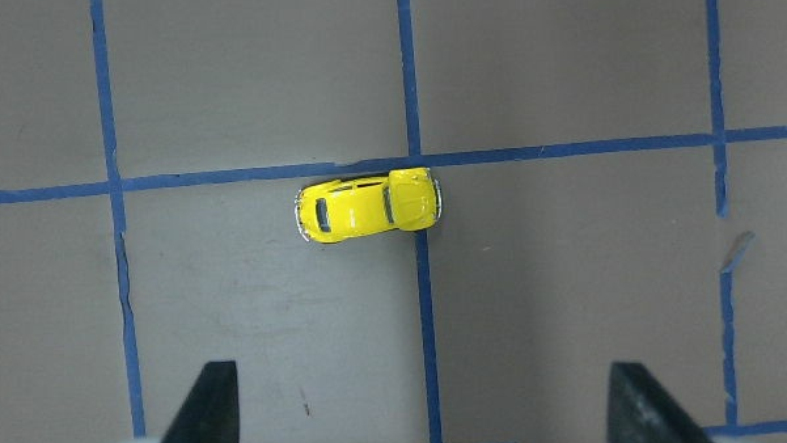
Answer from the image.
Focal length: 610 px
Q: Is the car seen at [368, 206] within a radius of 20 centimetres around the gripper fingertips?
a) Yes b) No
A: b
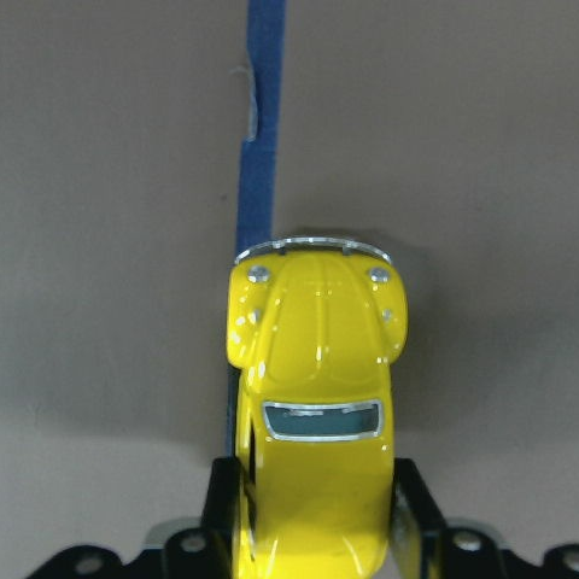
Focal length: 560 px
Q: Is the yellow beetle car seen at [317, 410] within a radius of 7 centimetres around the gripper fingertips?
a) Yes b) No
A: a
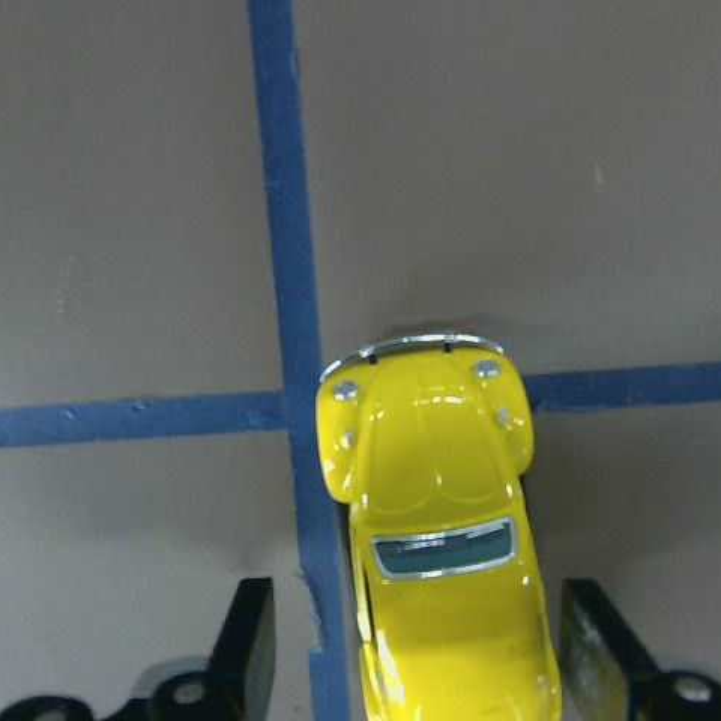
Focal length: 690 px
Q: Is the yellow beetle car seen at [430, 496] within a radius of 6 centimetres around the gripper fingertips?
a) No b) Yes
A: b
